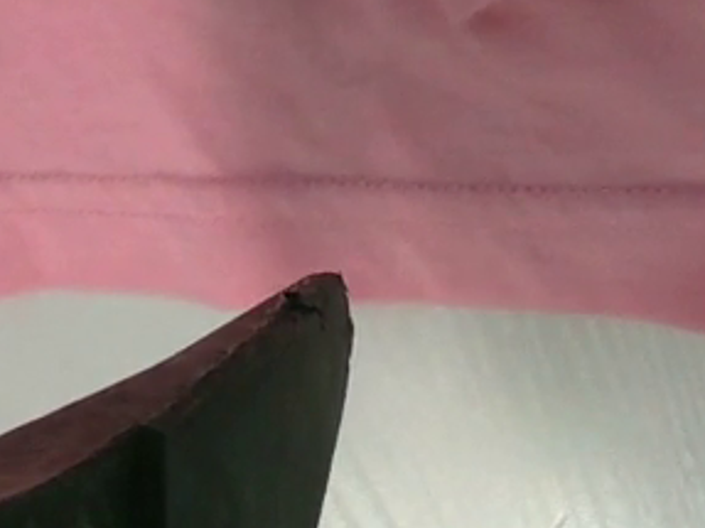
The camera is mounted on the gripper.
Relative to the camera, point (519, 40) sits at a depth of 16.2 centimeters.
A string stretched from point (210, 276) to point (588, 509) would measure 8.4 centimeters.
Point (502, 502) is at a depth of 21.2 centimeters.
